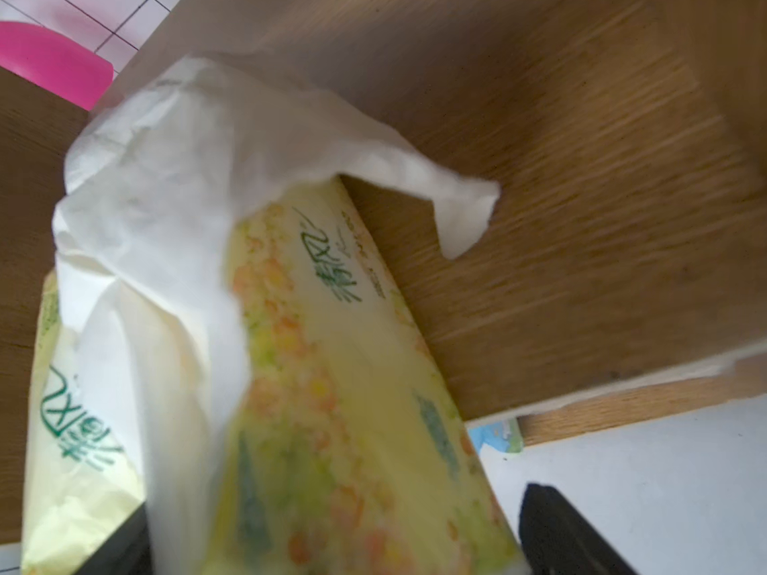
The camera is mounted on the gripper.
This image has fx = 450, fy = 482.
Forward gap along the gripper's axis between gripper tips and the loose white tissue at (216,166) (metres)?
About 0.021m.
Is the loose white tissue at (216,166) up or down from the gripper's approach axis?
Up.
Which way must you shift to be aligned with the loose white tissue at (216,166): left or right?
Left.
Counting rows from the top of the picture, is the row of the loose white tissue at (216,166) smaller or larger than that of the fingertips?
Smaller.
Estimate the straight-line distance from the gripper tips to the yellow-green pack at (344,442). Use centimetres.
About 2.9cm.
